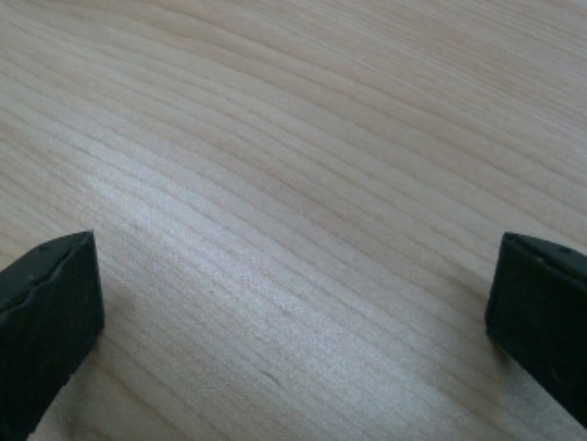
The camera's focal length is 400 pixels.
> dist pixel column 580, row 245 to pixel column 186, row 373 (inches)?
My estimate is 4.2 in.
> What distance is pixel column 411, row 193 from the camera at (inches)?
Pixel column 411, row 193 sits about 4.5 in away.
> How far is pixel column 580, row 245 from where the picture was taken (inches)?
4.4 in or so.
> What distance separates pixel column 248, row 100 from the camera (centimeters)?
12.7 cm or so.
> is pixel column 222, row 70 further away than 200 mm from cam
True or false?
false
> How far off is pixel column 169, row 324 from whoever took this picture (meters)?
The depth is 0.093 m.
